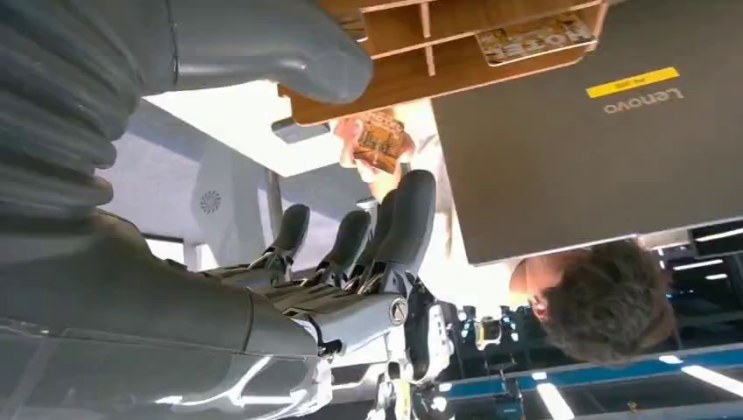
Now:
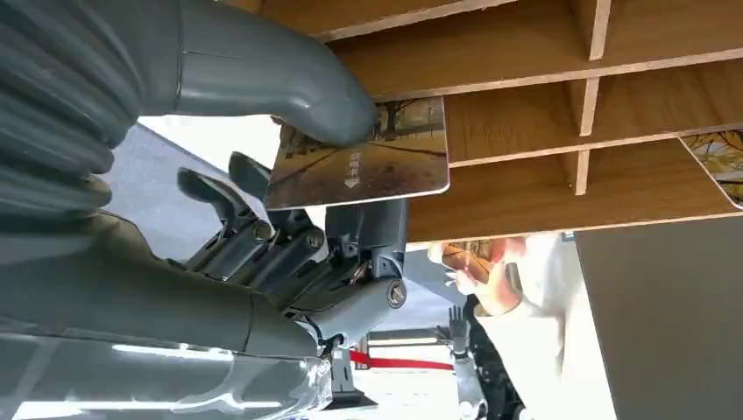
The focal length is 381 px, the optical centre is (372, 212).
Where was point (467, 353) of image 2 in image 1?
hidden
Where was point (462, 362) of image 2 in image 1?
hidden
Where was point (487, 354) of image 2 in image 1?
hidden
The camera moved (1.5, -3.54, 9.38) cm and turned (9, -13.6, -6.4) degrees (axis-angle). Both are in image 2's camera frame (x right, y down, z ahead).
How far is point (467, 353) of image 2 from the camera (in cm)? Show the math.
Match in image 1: hidden, so can't triangulate
Depth by eye: about 180.7 cm
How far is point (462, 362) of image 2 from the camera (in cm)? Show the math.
Match in image 1: hidden, so can't triangulate
Depth by eye: about 179.0 cm
